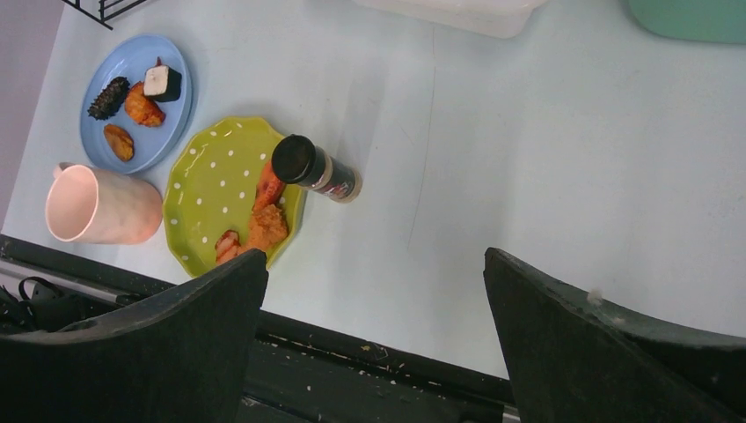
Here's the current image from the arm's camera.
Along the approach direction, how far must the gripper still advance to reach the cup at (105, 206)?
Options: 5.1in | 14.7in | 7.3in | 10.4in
7.3in
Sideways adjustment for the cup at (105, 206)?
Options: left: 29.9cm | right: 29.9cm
left: 29.9cm
